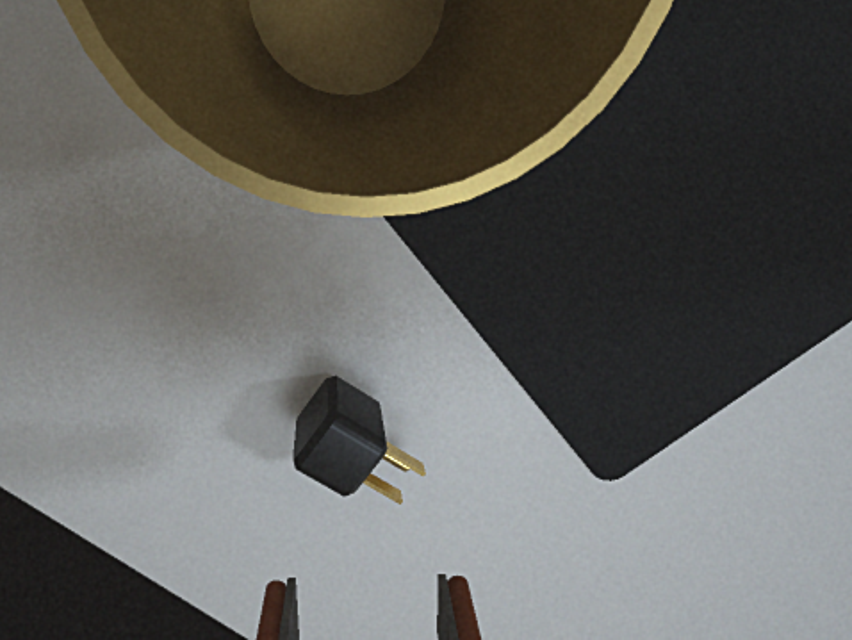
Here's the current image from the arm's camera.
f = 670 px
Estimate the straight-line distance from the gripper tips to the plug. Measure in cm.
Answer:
Approximately 6.3 cm.
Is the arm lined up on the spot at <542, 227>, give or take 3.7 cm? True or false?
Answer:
False.
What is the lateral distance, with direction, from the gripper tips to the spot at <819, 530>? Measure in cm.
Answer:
18.0 cm to the right.
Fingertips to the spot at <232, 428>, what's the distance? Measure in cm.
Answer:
Approximately 10.6 cm.
